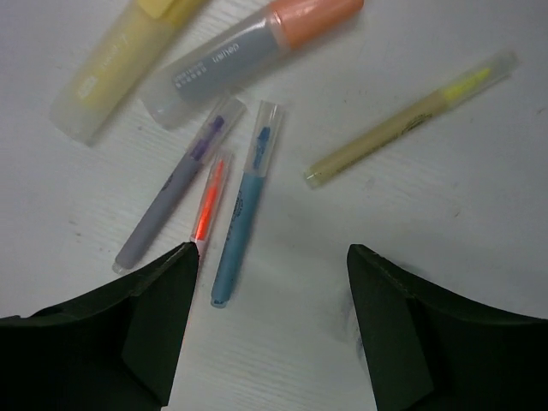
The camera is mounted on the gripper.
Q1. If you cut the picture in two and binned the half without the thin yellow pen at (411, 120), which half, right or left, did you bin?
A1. left

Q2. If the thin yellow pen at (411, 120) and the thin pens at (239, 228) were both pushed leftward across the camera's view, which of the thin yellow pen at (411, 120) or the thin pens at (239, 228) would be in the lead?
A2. the thin pens

